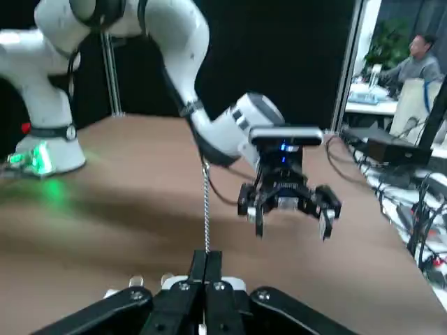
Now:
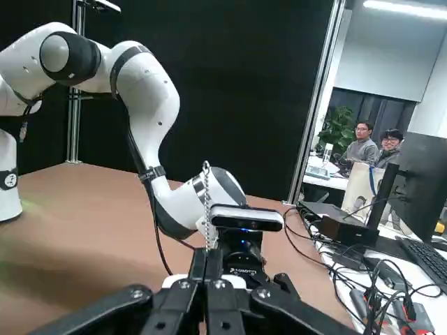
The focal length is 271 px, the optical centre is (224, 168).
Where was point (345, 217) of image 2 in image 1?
[393, 139]
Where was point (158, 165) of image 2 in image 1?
[195, 99]
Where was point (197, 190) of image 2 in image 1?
[236, 118]
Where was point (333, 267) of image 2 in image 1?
[379, 188]
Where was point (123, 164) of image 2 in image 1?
[164, 109]
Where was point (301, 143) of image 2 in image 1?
[342, 66]
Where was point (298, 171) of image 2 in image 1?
[341, 95]
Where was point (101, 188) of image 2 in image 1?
[147, 135]
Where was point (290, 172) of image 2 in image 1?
[332, 99]
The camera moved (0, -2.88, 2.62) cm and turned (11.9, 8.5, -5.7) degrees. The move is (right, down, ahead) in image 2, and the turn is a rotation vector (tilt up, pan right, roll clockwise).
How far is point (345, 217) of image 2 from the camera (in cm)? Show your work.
In image 1: (393, 139)
Lens distortion: small
Without the rotation = (393, 139) rotated by (-11.9, -8.5, 5.7) degrees = (341, 209)
Disparity in y = 209 - 217 = -8 px, too small to triangulate
Depth ~ 110.3 cm
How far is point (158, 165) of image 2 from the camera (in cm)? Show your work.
In image 1: (195, 99)
Lens distortion: small
Without the rotation = (195, 99) rotated by (-11.9, -8.5, 5.7) degrees = (159, 151)
Disparity in y = 151 - 165 = -14 px
Pixels from centre = 151 - 168 = -17 px
Depth = (focal length * move down - pixels from centre * move ahead) / disparity = (271 * (-2.88) - (-17) * 2.62) / (-14) = (-780.48 - (-44.54)) / (-14) = -735.94 / (-14) = 52.6 cm
